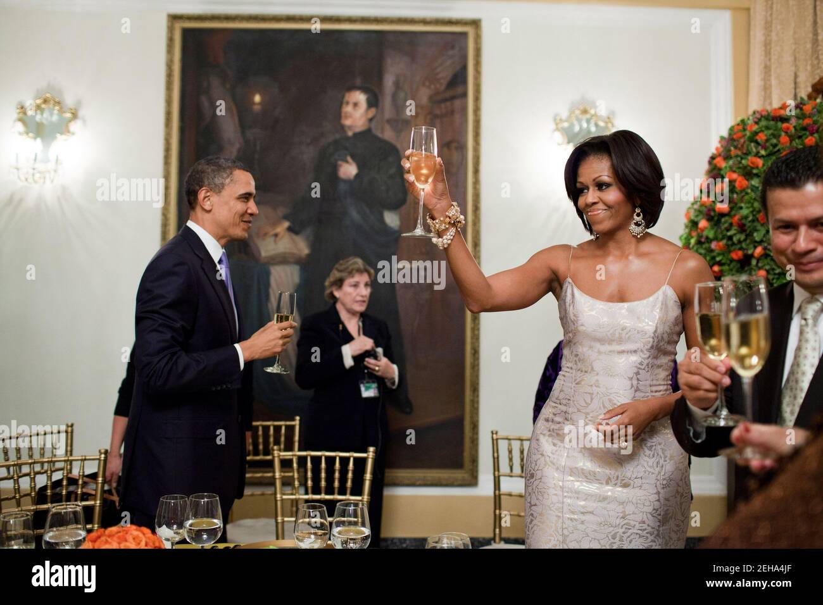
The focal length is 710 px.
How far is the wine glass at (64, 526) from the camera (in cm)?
165.4
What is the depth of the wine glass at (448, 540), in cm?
165.9
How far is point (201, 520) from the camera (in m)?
1.757
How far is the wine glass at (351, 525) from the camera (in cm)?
181.3
